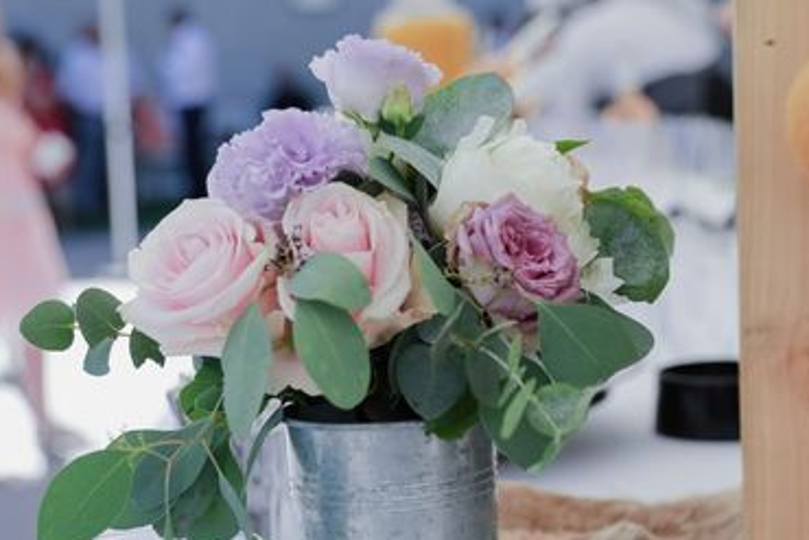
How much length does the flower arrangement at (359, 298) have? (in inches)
Estimated 11 inches.
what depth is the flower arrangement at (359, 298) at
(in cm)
Its depth is about 96 centimetres.
